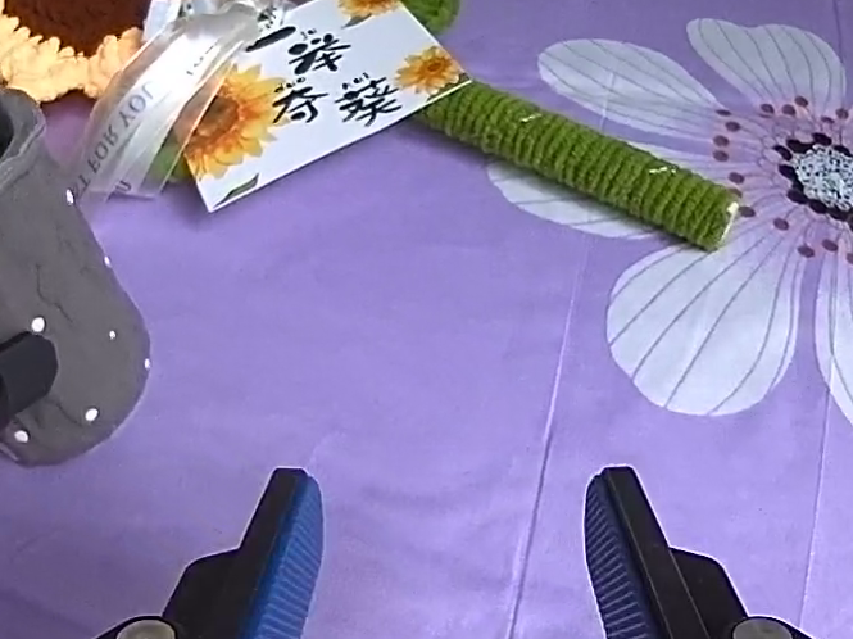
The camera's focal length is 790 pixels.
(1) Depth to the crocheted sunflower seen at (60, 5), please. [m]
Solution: The range from the camera to the crocheted sunflower seen at (60, 5) is 0.334 metres.
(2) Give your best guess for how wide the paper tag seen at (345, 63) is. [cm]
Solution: To grasp the paper tag seen at (345, 63), the gripper must open about 10.5 centimetres.
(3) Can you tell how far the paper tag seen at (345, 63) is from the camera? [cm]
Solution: The paper tag seen at (345, 63) lies at roughly 30.9 centimetres from the camera.
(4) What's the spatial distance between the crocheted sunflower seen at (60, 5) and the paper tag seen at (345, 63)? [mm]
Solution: As the crow flies, the crocheted sunflower seen at (60, 5) to the paper tag seen at (345, 63) is 157 millimetres.
